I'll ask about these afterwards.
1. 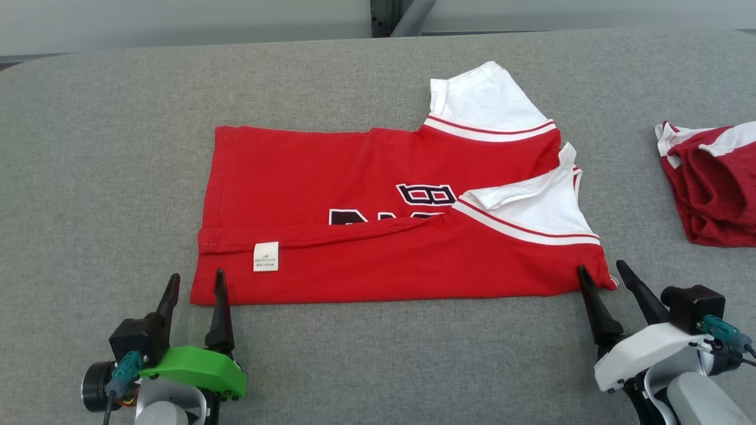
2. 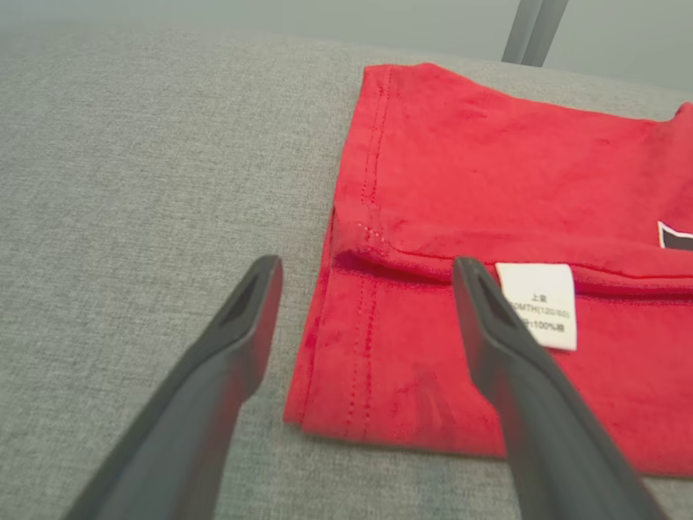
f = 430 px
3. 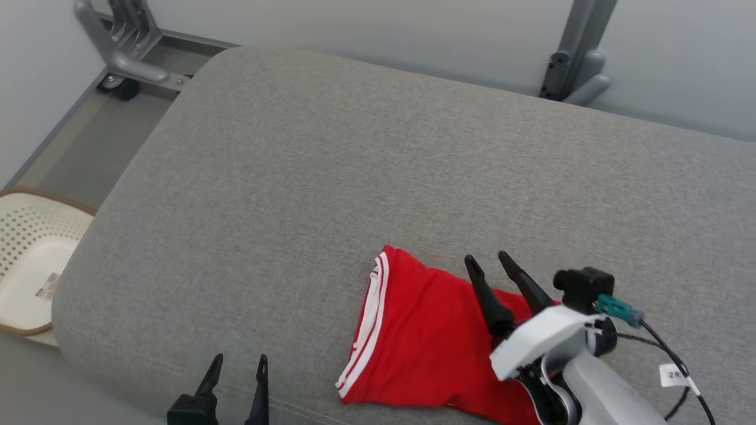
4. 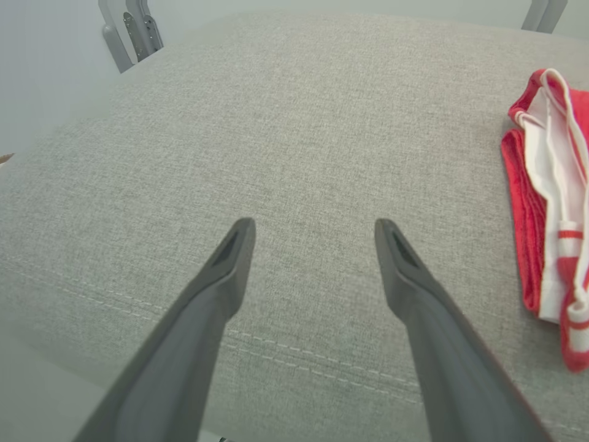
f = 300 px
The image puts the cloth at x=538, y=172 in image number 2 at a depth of 213 millimetres.
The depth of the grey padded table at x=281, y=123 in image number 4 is 216 millimetres.
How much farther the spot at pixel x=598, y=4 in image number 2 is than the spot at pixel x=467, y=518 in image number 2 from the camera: 401 millimetres.
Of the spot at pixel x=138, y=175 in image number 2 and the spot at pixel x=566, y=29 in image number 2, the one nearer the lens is the spot at pixel x=138, y=175 in image number 2.
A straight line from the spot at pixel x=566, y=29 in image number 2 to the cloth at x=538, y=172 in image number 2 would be 453 millimetres long.
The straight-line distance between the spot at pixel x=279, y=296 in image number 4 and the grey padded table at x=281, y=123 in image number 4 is 126 millimetres.
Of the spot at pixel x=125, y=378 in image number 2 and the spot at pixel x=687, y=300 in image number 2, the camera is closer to the spot at pixel x=125, y=378 in image number 2.
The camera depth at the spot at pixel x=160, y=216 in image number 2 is 170 millimetres.
